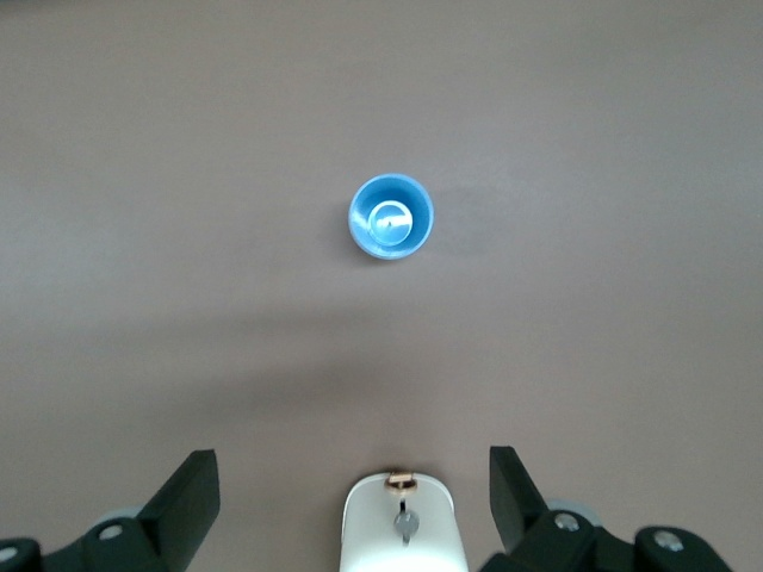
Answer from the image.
The left-right offset of the cup at (392, 217) with respect to the end effector is 0.024 m to the right.
The cup at (392, 217) sits 0.550 m from the camera.
On the wrist cam picture, the cup at (392, 217) is away from where the fingers aim, vertically, by 0.098 m up.
